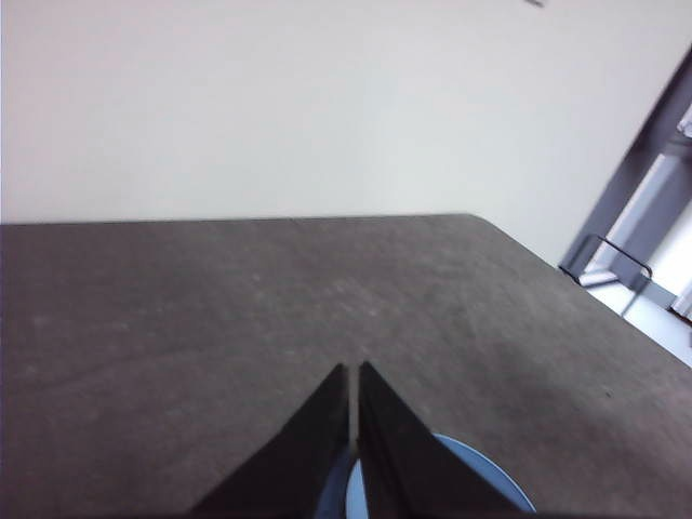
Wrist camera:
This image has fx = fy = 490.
How far away does the spot at pixel [174, 78] sit from the point where this was shot?
about 0.658 m
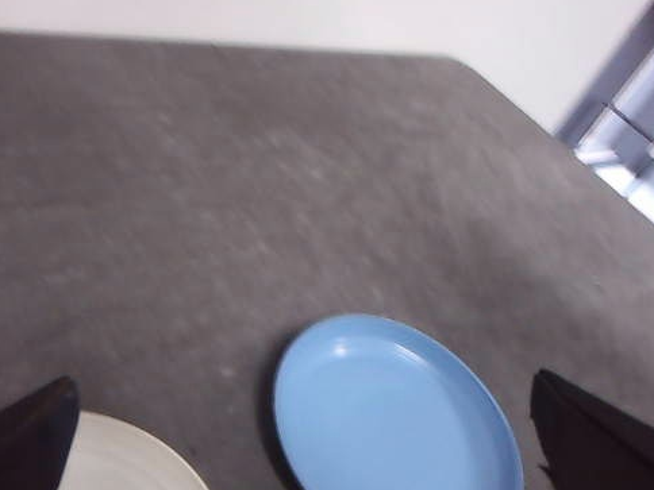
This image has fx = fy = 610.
How far away does the blue plate located at [399, 438] sit from the point where this was shot?
about 0.469 m
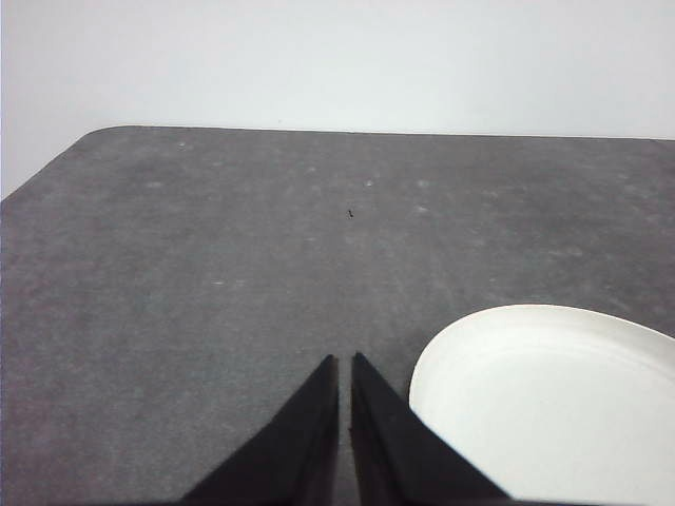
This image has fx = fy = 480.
How far away does the white plate located at [550, 406] sit from the point where this was shot?
about 0.282 m
